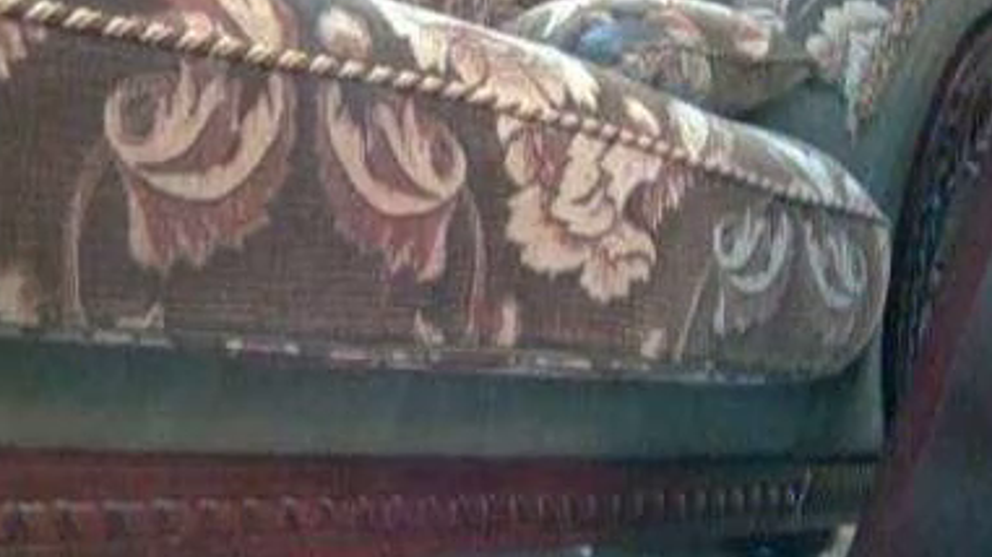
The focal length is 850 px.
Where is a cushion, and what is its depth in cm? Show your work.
Location: (722, 58)
Edges: (525, 14), (807, 78)
Span in pixels = sqrt((807 - 525)^2 + (78 - 14)^2) = 289 px
True span: about 38.7 cm
Distance = focal length * true span / span in pixels = 850 * 38.7 / 289 = 113.8 cm
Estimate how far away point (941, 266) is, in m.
1.188
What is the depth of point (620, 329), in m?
0.809
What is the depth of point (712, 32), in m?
1.080
